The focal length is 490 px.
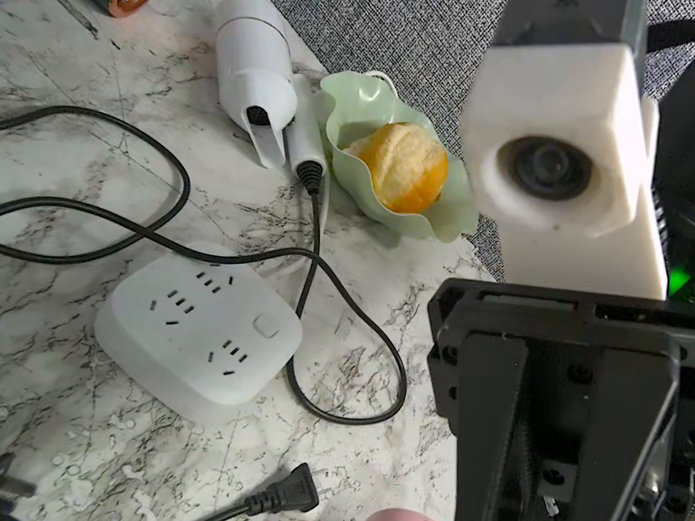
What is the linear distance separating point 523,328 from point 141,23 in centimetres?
49.5

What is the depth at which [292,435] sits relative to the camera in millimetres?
365

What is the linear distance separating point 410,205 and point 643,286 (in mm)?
432

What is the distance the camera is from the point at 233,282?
371mm

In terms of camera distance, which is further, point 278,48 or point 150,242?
point 278,48

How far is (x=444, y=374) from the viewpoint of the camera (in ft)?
0.53

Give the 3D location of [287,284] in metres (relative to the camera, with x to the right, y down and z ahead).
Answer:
(-0.043, 0.020, 0.442)

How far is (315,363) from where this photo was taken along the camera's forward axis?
410 millimetres

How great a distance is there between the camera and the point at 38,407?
300mm

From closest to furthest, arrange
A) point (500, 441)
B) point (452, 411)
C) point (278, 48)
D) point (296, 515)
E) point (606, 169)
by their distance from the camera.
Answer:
point (606, 169) → point (500, 441) → point (452, 411) → point (296, 515) → point (278, 48)

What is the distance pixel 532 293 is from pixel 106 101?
398 millimetres

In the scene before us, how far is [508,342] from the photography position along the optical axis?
0.407 ft

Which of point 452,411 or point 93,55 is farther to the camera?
point 93,55

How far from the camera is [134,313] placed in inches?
12.65

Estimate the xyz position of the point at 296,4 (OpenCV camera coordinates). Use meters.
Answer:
(-0.059, -0.340, 0.773)

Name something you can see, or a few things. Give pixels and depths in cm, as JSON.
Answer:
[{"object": "white power strip", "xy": [198, 332], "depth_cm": 33.6}]

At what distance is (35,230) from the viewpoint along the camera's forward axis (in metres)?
0.35

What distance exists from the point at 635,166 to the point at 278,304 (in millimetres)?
320
